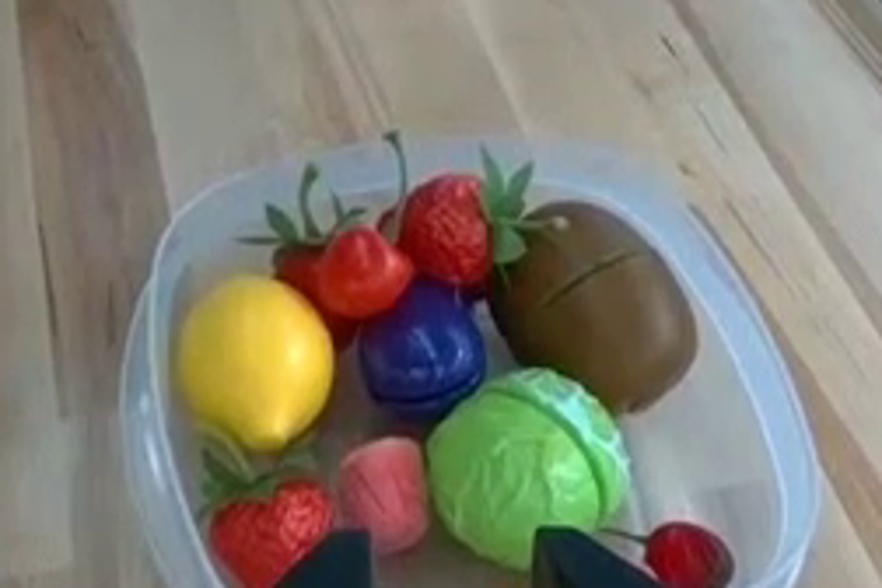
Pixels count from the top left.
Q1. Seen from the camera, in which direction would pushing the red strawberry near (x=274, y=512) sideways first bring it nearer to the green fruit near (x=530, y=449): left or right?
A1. right

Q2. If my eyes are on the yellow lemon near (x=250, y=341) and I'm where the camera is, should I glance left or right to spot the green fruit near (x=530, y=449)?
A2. right

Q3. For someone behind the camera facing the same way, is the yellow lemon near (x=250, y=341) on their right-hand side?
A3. no

